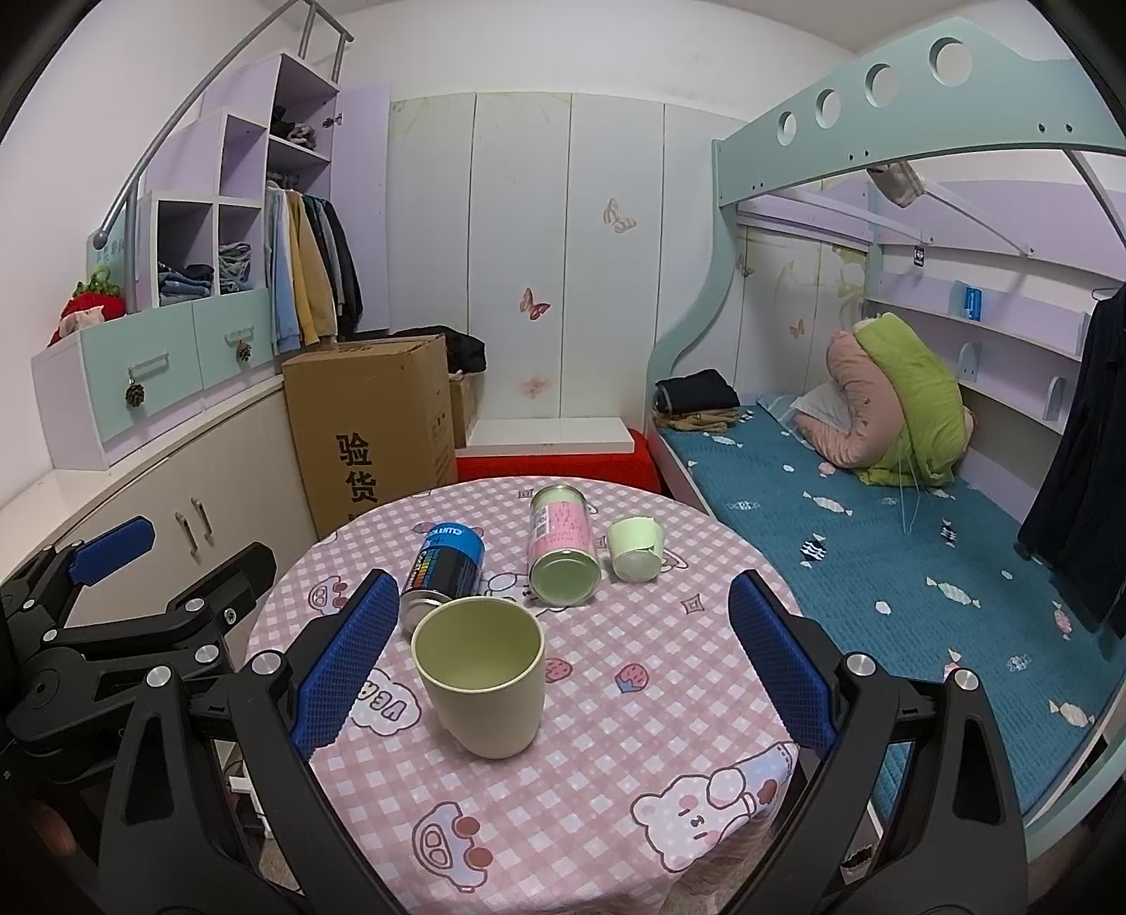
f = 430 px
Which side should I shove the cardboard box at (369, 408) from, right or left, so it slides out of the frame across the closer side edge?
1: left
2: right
2
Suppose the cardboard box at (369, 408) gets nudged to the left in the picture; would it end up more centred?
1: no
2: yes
1
